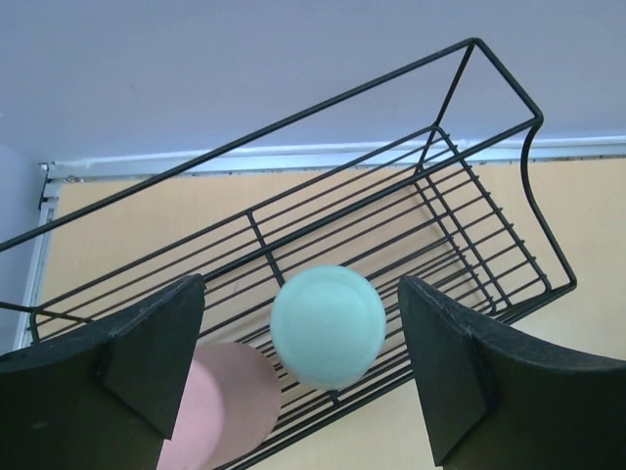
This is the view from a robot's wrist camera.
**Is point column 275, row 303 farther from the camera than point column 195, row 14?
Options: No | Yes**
No

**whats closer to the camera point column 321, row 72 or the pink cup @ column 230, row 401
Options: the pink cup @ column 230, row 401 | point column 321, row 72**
the pink cup @ column 230, row 401

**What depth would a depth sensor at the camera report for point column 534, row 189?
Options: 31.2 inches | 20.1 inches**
20.1 inches

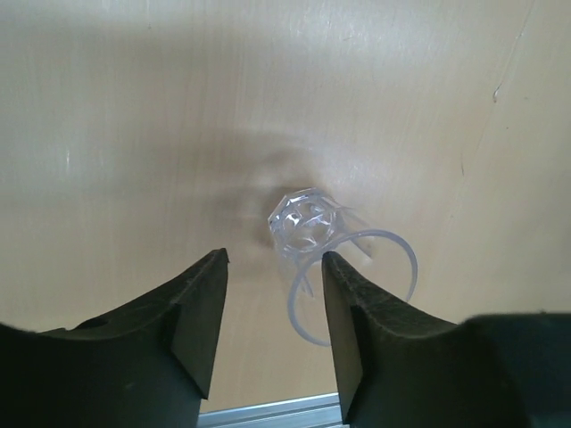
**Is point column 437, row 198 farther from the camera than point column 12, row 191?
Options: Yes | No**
Yes

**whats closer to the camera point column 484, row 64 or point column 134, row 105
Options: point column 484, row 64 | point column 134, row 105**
point column 134, row 105

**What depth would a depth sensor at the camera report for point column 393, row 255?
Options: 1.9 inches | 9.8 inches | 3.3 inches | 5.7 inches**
9.8 inches

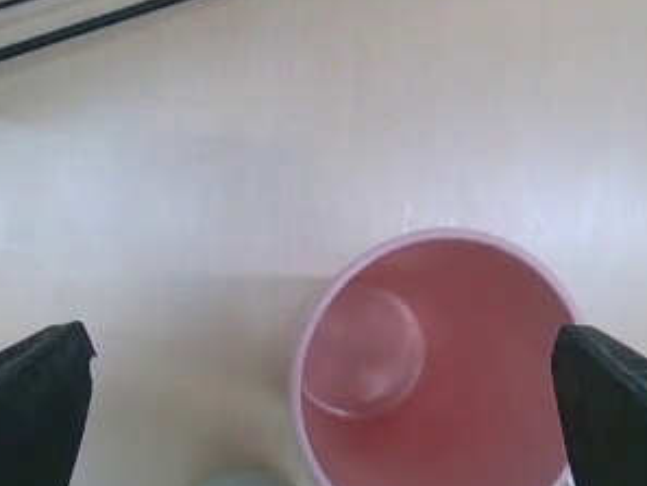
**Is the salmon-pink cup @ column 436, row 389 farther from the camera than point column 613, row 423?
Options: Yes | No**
Yes

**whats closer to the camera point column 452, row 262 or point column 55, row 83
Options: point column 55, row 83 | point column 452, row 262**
point column 452, row 262

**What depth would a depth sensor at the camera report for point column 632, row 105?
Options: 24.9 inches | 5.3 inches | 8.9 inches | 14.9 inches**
14.9 inches

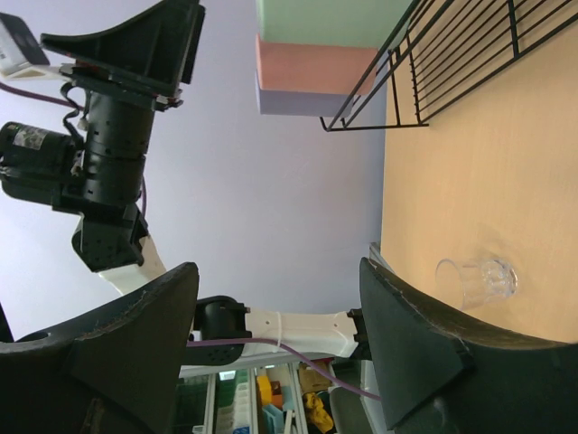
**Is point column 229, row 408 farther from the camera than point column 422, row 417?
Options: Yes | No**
Yes

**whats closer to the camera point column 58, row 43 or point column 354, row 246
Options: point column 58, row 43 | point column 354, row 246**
point column 58, row 43

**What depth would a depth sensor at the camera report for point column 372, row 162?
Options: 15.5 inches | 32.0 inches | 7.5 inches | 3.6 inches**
32.0 inches

